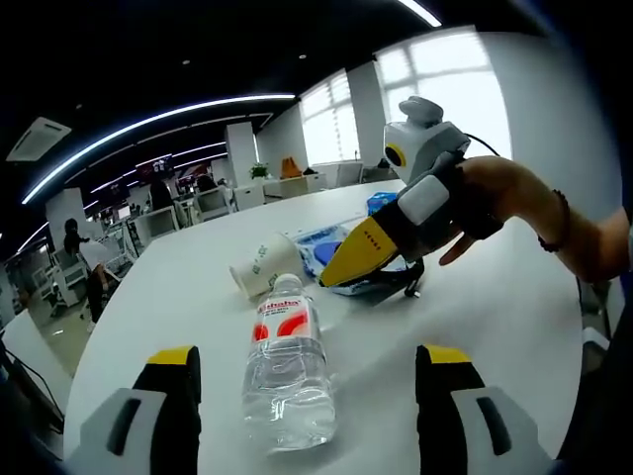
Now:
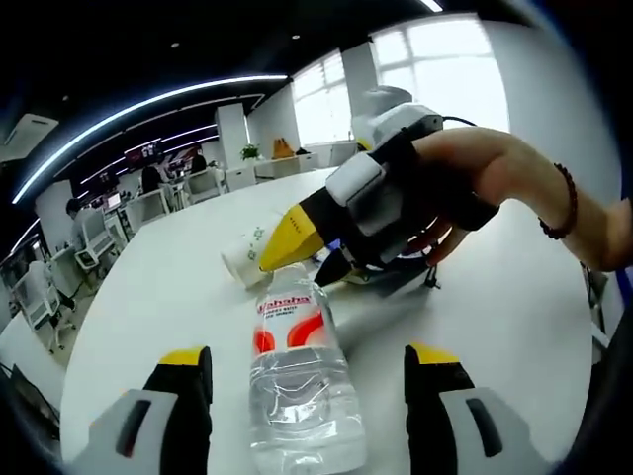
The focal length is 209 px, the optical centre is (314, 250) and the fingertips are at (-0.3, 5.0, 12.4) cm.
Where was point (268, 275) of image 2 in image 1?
[270, 287]
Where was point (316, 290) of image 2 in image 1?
[305, 297]
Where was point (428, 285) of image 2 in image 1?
[409, 295]
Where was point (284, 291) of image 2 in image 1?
[280, 296]
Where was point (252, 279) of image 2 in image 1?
[255, 290]
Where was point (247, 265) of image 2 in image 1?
[252, 278]
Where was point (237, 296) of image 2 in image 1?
[241, 305]
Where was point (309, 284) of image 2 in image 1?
[300, 292]
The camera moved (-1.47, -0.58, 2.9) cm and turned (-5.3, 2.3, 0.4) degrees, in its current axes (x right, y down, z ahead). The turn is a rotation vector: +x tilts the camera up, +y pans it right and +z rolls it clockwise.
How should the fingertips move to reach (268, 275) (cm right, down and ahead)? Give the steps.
In image 1: (270, 287)
Lens distortion: small
Without the rotation = (270, 287) rotated by (5.3, -2.3, -0.4) degrees = (262, 268)
Parallax in y = 268 - 275 = -7 px, too small to triangulate
Depth: about 25.2 cm
Right of the camera: about -5.7 cm
Down from the camera: about 3.0 cm
Offset = (right, down, depth) - fingertips = (-5.7, 3.0, 25.2) - (-0.3, 5.0, 12.4) = (-5.4, -2.0, 12.8) cm
Would the fingertips close on that exact spot? no
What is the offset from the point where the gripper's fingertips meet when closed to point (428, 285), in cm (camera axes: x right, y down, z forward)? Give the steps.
In image 1: (409, 295)
Lens distortion: too large to triangulate
Depth: about 19.6 cm
Right of the camera: about 12.1 cm
Down from the camera: about 3.7 cm
Offset = (right, down, depth) - fingertips = (12.1, 3.7, 19.6) - (-0.3, 5.0, 12.4) = (12.4, -1.3, 7.2) cm
Would the fingertips close on that exact spot? no
